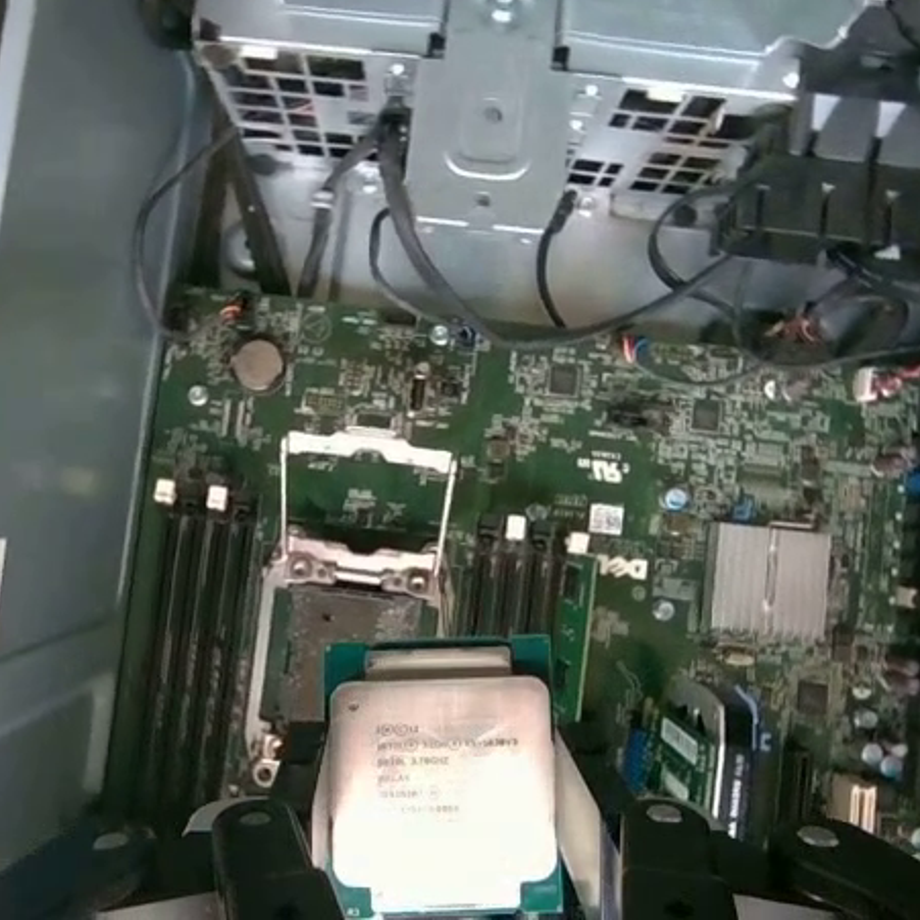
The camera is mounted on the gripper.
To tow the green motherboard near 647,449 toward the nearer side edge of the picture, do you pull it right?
yes
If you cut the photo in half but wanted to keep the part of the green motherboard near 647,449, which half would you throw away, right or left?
left
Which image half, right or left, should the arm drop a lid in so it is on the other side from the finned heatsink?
left
